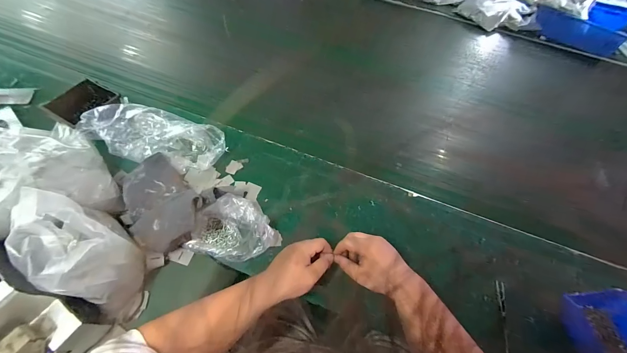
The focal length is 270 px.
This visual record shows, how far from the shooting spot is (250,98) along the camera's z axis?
1.418 metres

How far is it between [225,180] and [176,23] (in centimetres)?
111.0

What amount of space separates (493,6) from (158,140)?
129.1cm

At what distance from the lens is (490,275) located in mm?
570

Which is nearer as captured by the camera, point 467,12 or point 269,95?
point 467,12

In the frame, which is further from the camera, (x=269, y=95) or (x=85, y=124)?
(x=269, y=95)

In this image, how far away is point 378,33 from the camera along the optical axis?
1.253m

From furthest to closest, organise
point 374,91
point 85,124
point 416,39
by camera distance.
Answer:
point 374,91
point 416,39
point 85,124

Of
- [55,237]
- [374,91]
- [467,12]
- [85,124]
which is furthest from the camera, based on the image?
[374,91]

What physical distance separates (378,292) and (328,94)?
1.165m

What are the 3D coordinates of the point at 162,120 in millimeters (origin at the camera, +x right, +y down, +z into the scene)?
(-330, -121, 586)

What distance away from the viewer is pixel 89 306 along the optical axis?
41.1 centimetres

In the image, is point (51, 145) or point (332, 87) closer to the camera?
point (51, 145)

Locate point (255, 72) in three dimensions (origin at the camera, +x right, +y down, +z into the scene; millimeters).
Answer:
(-300, -535, 1388)

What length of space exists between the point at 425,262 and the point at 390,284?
0.124 meters

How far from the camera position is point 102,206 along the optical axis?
1.590ft

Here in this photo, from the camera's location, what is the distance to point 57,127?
0.565m

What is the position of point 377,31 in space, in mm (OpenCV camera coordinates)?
(298, -674, 1251)

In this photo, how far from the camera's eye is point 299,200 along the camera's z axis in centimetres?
57.3

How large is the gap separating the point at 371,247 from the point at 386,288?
70 millimetres

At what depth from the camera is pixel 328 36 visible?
4.290ft

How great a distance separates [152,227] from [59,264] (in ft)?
0.463

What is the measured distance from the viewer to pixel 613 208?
2.791 feet
